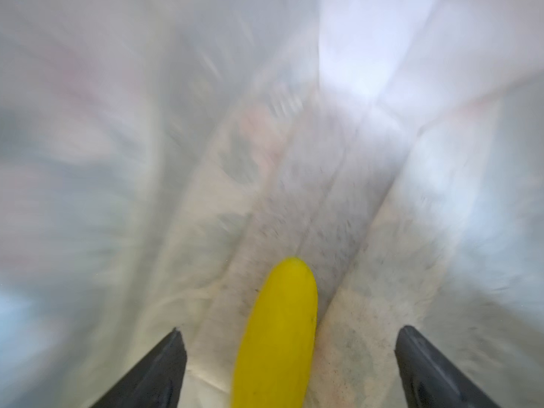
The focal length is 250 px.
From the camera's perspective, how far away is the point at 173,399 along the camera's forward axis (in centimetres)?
8.9

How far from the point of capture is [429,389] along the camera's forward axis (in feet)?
0.238

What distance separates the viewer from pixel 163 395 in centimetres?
8.5

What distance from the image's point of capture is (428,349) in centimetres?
7.5

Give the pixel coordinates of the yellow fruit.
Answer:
(276,342)

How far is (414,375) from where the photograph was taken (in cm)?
8.0

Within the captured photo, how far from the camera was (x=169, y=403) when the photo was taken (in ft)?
0.286

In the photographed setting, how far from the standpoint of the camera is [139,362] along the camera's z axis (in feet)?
0.259
